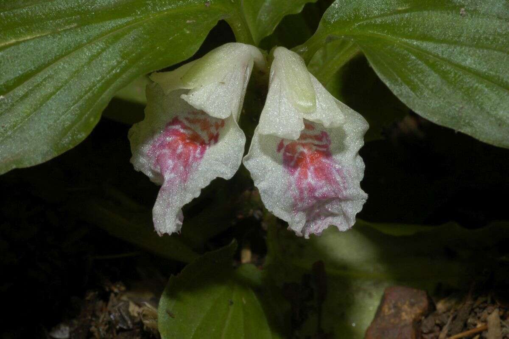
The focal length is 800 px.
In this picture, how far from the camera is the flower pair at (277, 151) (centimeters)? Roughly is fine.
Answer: About 13 cm.
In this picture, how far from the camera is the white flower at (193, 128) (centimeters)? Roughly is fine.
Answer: About 13 cm.
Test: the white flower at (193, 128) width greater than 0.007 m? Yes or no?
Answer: Yes.
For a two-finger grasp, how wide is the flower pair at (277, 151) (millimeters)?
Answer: About 36 mm.
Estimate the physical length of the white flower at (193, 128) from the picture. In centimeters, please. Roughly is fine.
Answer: About 3 cm.
